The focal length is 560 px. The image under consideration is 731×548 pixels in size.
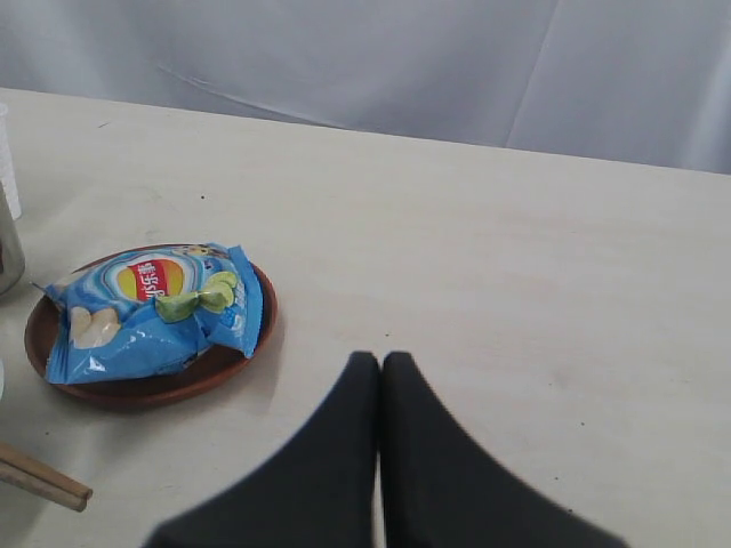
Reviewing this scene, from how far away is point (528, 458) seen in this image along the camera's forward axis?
0.318 metres

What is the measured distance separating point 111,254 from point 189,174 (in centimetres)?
14.3

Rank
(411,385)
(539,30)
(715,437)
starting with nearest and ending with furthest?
1. (411,385)
2. (715,437)
3. (539,30)

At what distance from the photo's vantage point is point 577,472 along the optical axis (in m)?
0.313

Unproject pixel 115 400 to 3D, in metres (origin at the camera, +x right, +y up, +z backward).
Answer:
(-0.141, -0.084, -0.322)

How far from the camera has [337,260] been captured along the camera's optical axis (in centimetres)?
46.0

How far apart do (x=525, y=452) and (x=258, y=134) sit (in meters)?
0.471

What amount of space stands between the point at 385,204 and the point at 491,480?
0.478 metres

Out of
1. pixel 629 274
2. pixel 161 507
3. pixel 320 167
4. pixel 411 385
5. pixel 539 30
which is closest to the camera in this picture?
pixel 411 385

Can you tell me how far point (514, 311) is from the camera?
423mm

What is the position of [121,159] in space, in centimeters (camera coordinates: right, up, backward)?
(-24.8, 9.5, -57.9)

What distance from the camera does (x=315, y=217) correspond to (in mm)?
514

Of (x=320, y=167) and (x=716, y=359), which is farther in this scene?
(x=320, y=167)

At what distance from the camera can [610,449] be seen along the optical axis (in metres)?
0.326

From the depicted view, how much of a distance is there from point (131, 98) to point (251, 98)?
195mm

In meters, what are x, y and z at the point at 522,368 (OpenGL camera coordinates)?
(0.105, -0.077, -0.375)

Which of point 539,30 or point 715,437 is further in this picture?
point 539,30

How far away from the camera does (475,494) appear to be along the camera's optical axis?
0.066 meters

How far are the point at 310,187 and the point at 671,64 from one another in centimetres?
56.9

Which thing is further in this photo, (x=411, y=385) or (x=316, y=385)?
(x=316, y=385)

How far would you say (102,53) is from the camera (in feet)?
2.874

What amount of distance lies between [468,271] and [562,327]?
0.086 metres

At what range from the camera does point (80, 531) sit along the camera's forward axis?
0.878 ft
